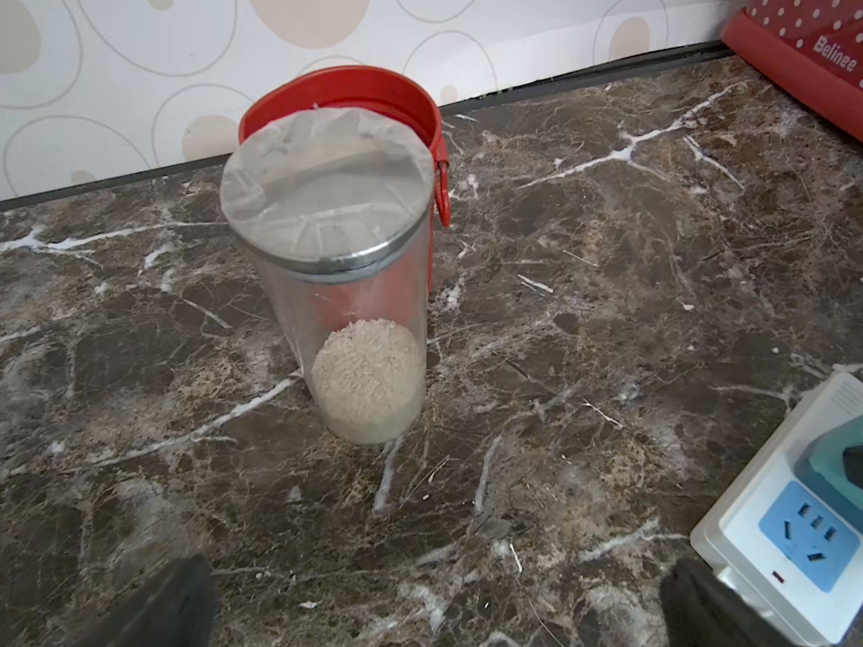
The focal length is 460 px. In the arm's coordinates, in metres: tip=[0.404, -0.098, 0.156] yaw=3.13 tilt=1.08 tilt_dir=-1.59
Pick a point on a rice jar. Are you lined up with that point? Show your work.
Rice jar: at (350, 309)
Going straight down, the gripper lands at: (430, 631)
Error right in the picture ≈ -0.029 m
Error up in the picture ≈ 0.082 m
Picture right, in the arm's axes = (cos(yaw), sin(yaw)) = (cos(3.13), sin(3.13)) = (-1.000, 0.012)
Picture up, in the arm's axes = (-sin(yaw), cos(yaw)) = (-0.012, -1.000)
Move = error right * picture right + error up * picture up = -0.029 * (-1.000, 0.012) + 0.082 * (-0.012, -1.000) = (0.028, -0.082) m
Target = tip + move = (0.404, -0.098) + (0.028, -0.082) = (0.432, -0.180) m
Length of the move = sqrt(0.028^2 + (-0.082)^2) = 0.087 m
Lined up (within 0.02 m)? 0.087 >= 0.02, so no
